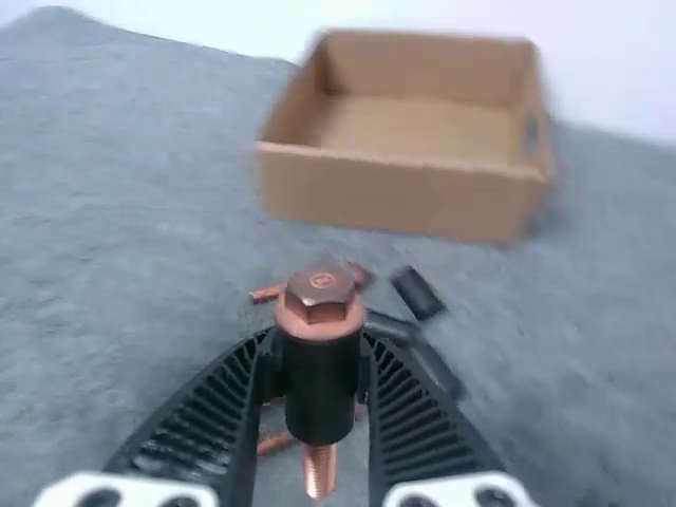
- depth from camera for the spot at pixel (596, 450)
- Approximately 246 millimeters.
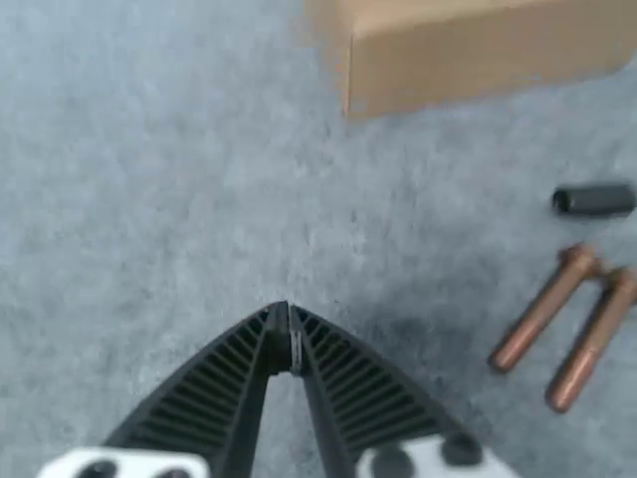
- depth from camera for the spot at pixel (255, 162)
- Approximately 259 millimeters.
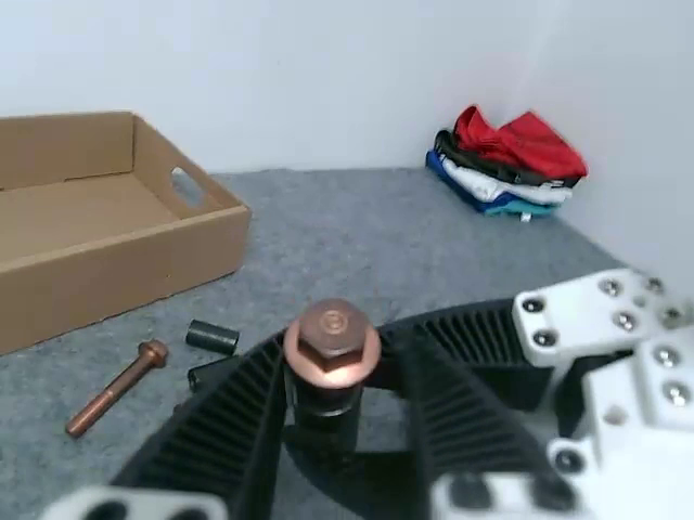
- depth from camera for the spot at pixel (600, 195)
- Approximately 683 millimeters.
